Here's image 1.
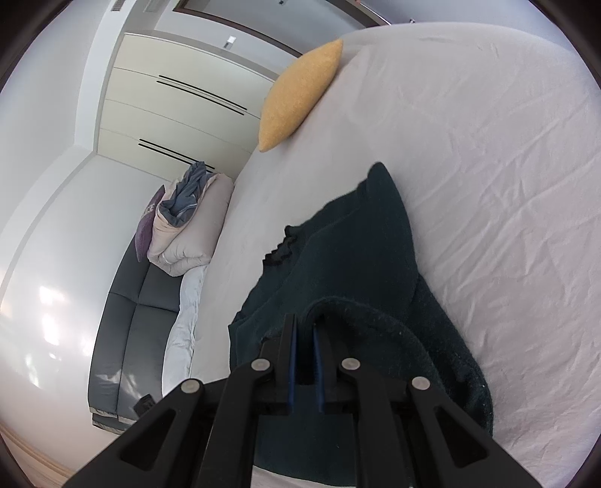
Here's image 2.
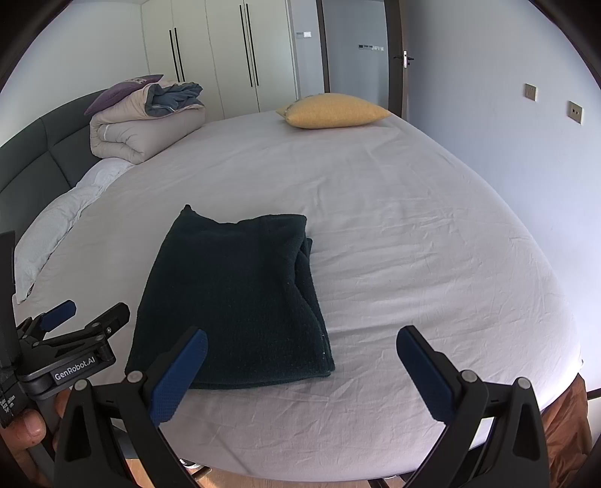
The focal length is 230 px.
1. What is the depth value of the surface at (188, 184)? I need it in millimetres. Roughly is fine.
around 587 millimeters
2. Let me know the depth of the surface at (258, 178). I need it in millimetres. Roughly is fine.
around 549 millimeters
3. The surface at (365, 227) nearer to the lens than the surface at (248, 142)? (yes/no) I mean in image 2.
yes
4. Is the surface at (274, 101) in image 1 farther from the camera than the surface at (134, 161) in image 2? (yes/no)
no
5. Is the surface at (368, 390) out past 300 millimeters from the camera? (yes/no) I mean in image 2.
no
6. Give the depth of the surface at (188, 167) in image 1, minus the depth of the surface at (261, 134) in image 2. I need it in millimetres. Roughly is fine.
1270 millimeters
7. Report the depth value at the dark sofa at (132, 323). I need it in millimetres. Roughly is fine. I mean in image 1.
around 1200 millimeters
